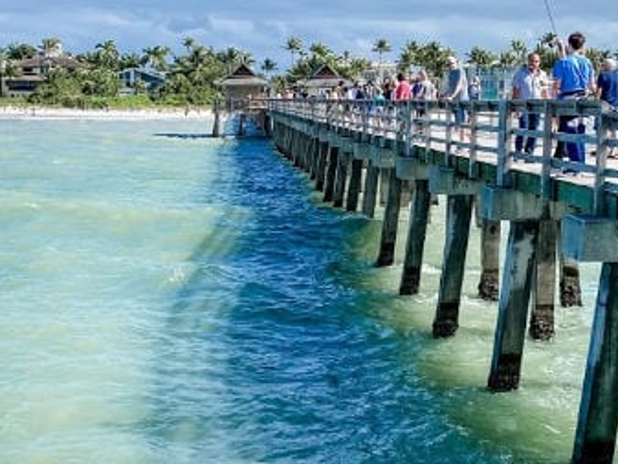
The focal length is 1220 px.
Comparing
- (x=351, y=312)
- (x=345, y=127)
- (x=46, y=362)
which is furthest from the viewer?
(x=345, y=127)

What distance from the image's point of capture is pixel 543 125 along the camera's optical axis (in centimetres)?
1242

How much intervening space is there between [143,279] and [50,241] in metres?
6.94

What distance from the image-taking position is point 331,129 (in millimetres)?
35200

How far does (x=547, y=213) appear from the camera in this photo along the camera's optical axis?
44.7ft

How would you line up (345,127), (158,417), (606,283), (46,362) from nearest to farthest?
(606,283), (158,417), (46,362), (345,127)

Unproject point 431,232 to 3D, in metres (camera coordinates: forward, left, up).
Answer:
(31.04, -3.12, 0.00)

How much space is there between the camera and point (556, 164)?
11910 mm

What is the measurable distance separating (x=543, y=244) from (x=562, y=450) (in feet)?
18.0

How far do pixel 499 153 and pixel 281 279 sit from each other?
942cm

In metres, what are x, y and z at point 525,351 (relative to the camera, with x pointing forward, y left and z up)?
(15.70, -2.77, -1.53)

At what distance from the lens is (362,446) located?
1208 centimetres

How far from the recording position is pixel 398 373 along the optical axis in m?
14.9

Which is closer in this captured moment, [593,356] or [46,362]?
[593,356]

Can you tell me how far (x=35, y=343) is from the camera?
55.6 feet

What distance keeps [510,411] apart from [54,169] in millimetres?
47453

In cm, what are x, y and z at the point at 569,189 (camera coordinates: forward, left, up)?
(1175, -249, 40)

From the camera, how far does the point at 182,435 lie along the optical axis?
12480 millimetres

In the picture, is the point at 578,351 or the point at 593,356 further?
the point at 578,351

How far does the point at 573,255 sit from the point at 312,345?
6.94 meters

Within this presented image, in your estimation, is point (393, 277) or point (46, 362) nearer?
point (46, 362)

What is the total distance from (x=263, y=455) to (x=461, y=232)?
5.72 meters

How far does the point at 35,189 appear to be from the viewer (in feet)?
149
